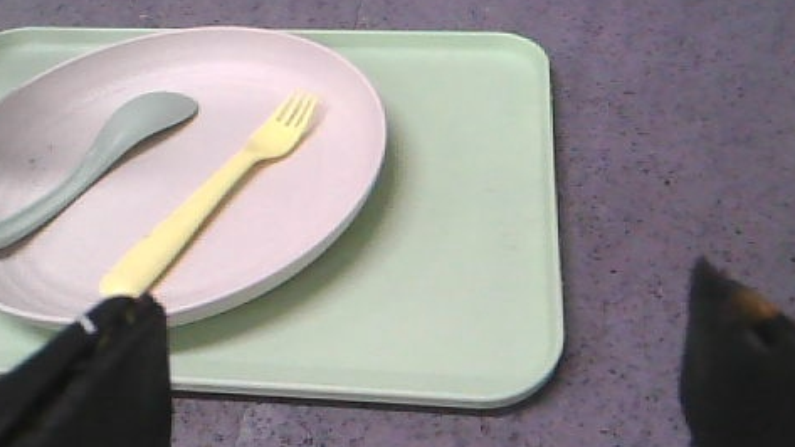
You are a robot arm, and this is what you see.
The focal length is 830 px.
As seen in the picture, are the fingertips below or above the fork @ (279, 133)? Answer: Below.
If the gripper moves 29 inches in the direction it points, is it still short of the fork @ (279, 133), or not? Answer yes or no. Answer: No.
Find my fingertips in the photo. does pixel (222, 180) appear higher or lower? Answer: Higher.
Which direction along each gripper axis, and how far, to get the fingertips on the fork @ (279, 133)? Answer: Left: 2.9 inches, then down: 3.9 inches, then forward: 13.1 inches.
